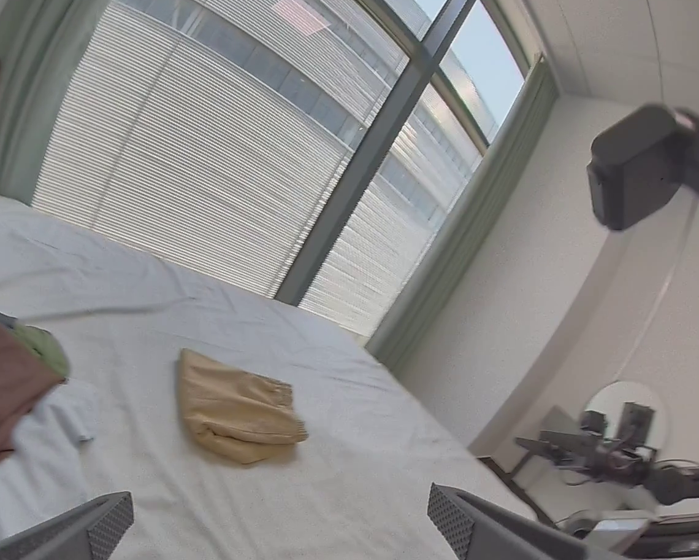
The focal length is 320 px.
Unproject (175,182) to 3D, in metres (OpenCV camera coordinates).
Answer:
(-0.731, -0.450, 1.237)

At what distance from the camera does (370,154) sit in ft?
5.617

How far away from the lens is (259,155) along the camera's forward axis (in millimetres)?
1439

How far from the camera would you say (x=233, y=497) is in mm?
372

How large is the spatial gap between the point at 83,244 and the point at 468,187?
2170mm

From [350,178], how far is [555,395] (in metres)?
2.150

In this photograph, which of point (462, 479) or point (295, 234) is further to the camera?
point (295, 234)

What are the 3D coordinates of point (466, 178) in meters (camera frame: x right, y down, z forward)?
(0.852, -0.733, 2.288)

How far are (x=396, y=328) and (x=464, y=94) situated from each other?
1642mm

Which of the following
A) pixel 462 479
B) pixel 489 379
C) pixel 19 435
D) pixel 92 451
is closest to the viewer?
pixel 19 435

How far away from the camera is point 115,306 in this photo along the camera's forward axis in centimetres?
61.9

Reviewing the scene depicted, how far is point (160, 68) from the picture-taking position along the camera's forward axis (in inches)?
41.49

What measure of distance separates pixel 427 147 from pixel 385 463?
184.8cm

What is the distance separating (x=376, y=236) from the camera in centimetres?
196.5

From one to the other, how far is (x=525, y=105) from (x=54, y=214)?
2922 mm

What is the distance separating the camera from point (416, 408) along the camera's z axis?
131.7 cm

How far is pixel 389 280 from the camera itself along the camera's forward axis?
2.156 metres

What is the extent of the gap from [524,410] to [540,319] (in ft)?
2.624

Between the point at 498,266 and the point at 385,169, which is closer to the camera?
the point at 385,169

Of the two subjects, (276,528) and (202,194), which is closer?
(276,528)

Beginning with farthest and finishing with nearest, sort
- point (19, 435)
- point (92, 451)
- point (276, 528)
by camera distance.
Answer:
point (276, 528) → point (92, 451) → point (19, 435)

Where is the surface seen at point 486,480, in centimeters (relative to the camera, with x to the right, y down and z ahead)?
(53.7, 69.4, 100.4)

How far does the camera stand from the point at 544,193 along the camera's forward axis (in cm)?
221.3
